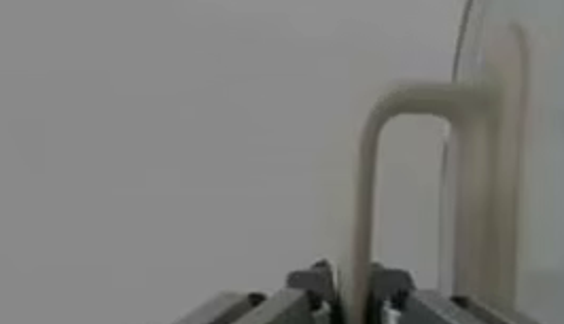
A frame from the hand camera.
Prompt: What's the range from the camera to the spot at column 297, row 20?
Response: The camera sees the spot at column 297, row 20 at a depth of 54.3 cm.

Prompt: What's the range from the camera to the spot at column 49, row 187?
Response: The camera sees the spot at column 49, row 187 at a depth of 56.4 cm.

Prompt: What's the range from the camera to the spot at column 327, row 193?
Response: The camera sees the spot at column 327, row 193 at a depth of 55.8 cm.

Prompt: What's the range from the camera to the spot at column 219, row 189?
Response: The camera sees the spot at column 219, row 189 at a depth of 56.0 cm.

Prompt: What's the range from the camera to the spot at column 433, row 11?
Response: The camera sees the spot at column 433, row 11 at a depth of 53.9 cm.

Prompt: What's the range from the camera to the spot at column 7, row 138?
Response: The camera sees the spot at column 7, row 138 at a depth of 56.0 cm.

